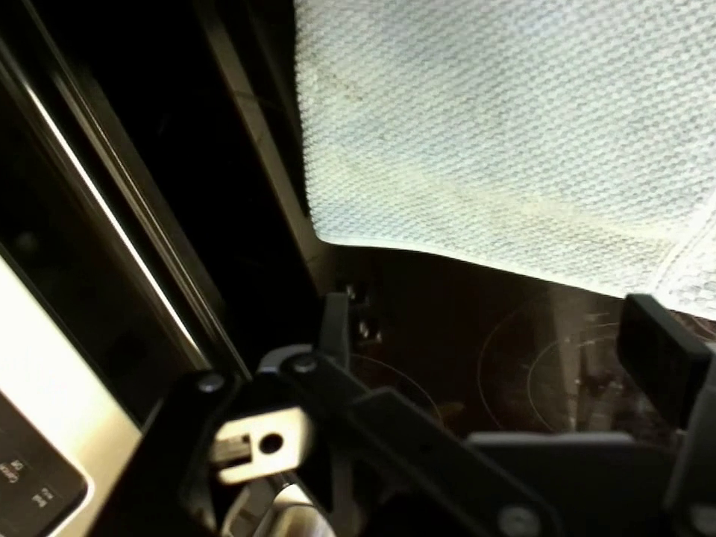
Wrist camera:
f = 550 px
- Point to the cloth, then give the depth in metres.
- x=540, y=127, 0.286m
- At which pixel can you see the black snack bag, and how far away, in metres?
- Black snack bag not found.
